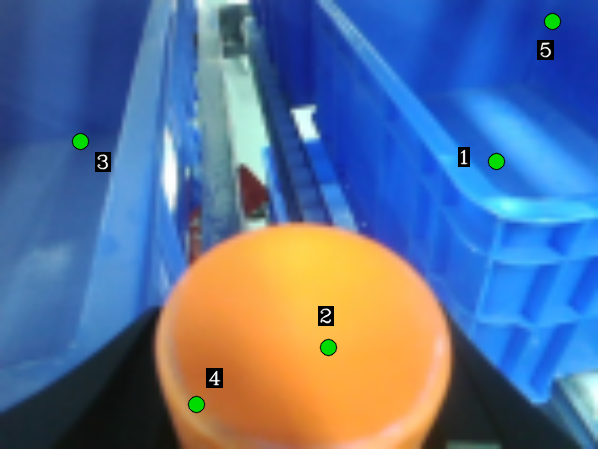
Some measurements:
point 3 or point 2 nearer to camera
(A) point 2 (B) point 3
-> (A) point 2
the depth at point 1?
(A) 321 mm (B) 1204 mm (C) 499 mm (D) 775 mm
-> (C) 499 mm
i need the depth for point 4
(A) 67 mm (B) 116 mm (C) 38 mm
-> (A) 67 mm
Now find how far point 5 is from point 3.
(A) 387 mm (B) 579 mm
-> (B) 579 mm
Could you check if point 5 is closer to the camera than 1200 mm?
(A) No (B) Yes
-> (B) Yes
